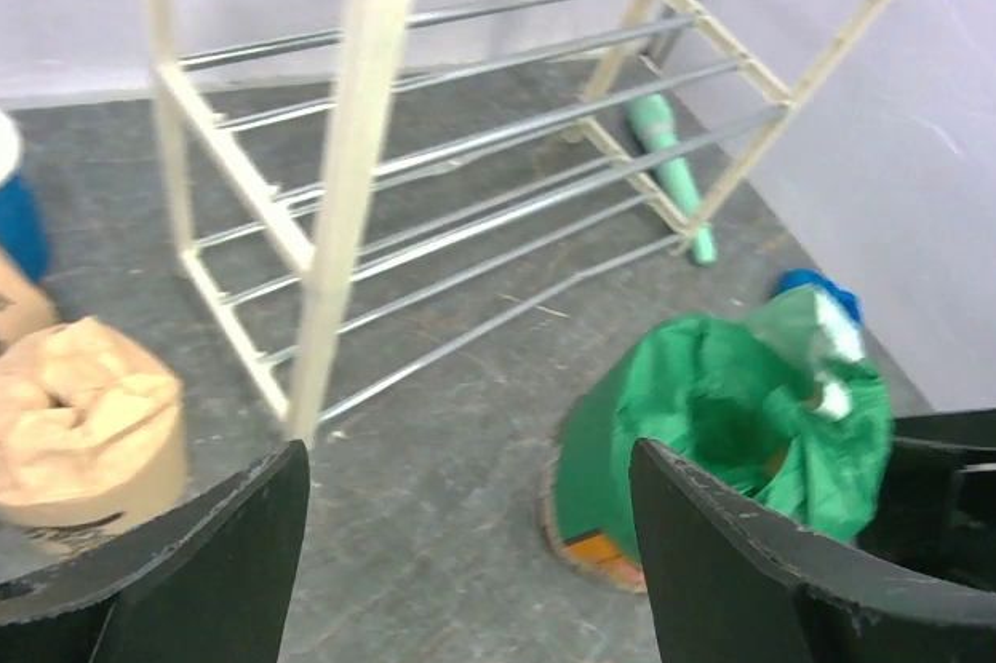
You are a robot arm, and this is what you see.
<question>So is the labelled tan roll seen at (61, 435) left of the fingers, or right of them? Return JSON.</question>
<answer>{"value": "left"}</answer>
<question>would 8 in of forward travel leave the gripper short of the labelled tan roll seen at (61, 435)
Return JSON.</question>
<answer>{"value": false}</answer>
